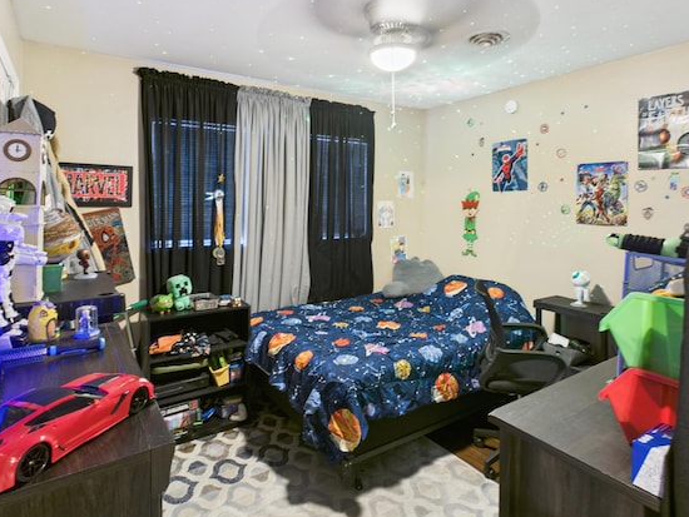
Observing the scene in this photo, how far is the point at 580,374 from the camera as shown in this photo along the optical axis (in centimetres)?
151

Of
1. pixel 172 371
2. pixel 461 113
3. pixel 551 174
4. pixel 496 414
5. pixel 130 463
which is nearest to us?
pixel 130 463

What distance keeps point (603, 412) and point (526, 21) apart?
6.84ft

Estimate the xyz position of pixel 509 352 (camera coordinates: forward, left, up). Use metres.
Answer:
(2.35, -0.87, -0.49)

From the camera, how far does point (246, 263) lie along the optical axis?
361 cm

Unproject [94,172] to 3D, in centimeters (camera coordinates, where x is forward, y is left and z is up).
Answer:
(305, 169, 59)

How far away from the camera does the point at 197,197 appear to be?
3.33 metres

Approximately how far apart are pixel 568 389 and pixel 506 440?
0.30 metres

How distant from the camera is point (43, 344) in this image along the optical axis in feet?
4.61

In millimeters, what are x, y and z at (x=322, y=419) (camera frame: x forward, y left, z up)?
(2303, 111, -826)

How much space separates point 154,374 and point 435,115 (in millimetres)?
3376

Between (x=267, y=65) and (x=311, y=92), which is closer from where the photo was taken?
(x=267, y=65)

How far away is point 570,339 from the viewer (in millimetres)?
3313

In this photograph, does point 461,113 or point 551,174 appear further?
point 461,113

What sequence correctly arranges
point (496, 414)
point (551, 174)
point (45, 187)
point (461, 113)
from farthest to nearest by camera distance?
1. point (461, 113)
2. point (551, 174)
3. point (45, 187)
4. point (496, 414)

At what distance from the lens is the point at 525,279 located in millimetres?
3711

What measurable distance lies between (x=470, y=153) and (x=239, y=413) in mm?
2904

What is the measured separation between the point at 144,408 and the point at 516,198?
3.37m

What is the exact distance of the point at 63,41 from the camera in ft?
9.20

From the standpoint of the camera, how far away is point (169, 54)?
2973mm

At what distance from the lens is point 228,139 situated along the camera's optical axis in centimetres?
344

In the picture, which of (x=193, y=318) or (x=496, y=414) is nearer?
(x=496, y=414)

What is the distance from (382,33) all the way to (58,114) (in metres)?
2.15
